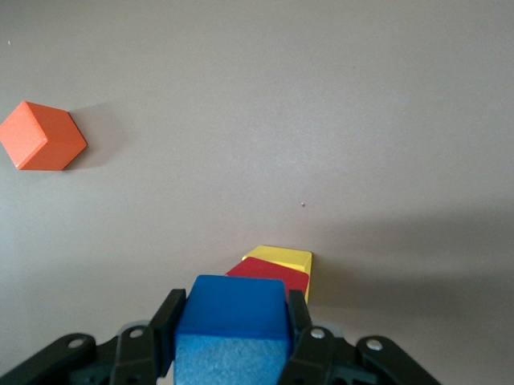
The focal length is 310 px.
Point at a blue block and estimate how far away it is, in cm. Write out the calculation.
Pixel: (233, 340)
Opposite edges: (175, 330), (288, 330)
Apparent size = 288 - 175 = 113 px
Actual size ≈ 4.5 cm
Depth = focal length × actual size / apparent size = 310 × 4.5 / 113 = 12.3 cm
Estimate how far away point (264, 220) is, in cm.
28.6
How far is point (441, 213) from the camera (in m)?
0.246
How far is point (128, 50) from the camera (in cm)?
32.1
